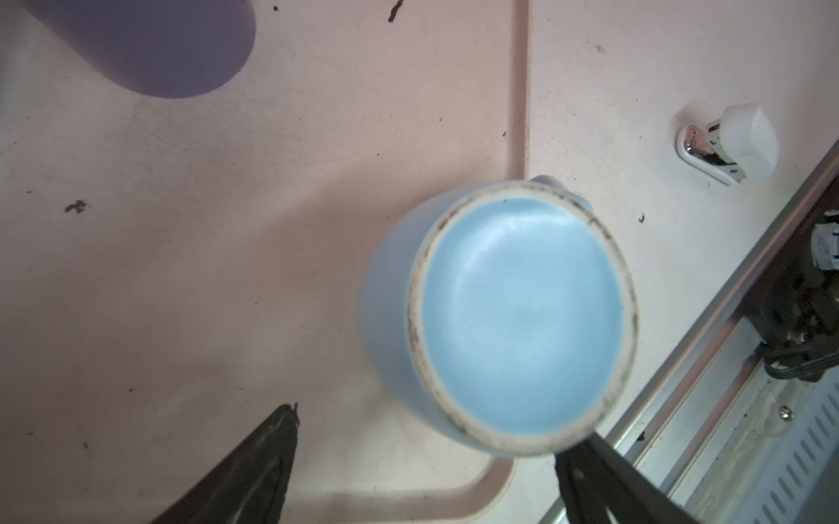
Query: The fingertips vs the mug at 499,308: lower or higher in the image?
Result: lower
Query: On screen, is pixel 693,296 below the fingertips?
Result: no
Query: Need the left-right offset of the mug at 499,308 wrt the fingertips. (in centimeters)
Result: right by 1.8 cm
